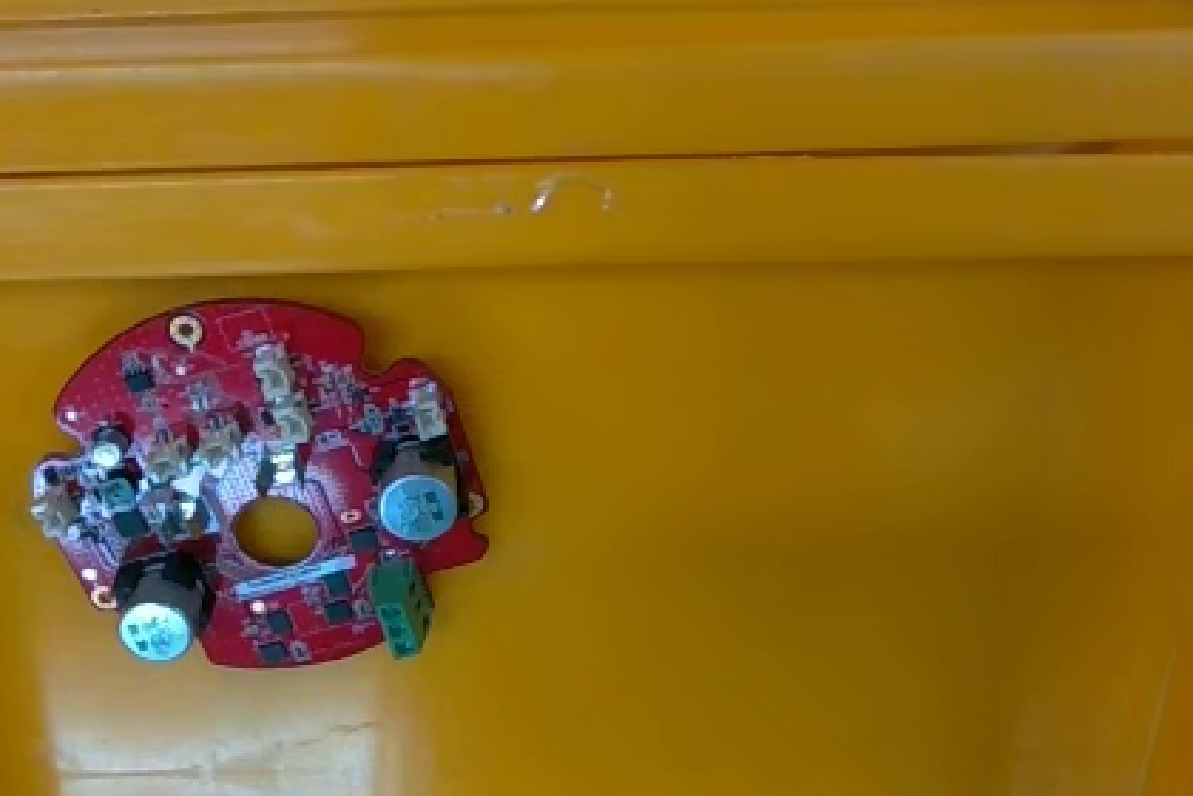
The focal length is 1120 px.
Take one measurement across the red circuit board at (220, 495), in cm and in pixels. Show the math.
Actual size ~ 9.3 cm
Opposite edges: (61, 549), (460, 416)
Apparent size = sqrt((460 - 61)**2 + (549 - 416)**2) = 421 px
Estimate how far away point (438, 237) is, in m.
0.16
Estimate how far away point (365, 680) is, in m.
0.27
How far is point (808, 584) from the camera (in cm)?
25.5
